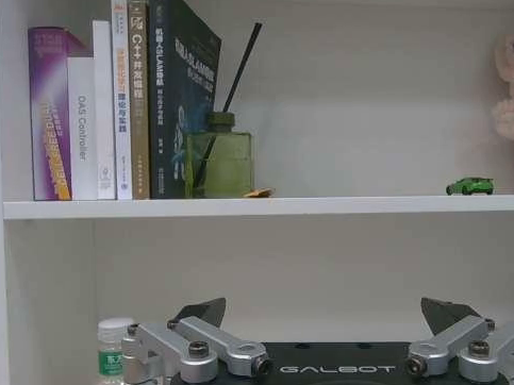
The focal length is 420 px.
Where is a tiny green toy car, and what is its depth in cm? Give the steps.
Location: (467, 185)
Edge pixels: (448, 186), (493, 186)
Size in pixels = 493 − 448 = 45 px
Physical size ≈ 6.5 cm
Depth = focal length × physical size / size in pixels = 420 × 6.5 / 45 = 60.7 cm
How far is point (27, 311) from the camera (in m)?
0.47
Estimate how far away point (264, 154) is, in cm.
69.6
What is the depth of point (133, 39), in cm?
48.8
